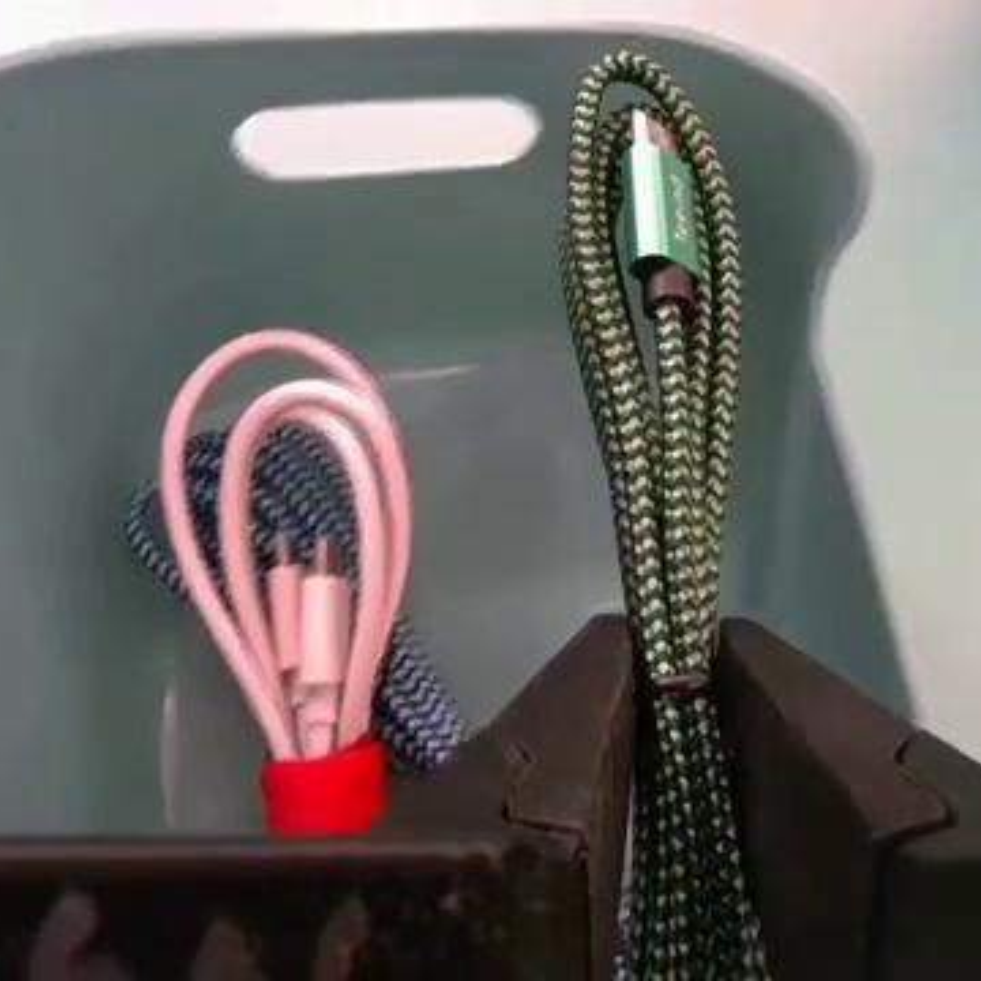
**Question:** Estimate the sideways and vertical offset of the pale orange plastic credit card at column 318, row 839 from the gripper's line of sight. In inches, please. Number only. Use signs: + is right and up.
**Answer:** No pale orange plastic credit card visible.

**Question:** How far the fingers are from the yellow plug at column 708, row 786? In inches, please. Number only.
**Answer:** Not found.

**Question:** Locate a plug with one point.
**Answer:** column 644, row 189

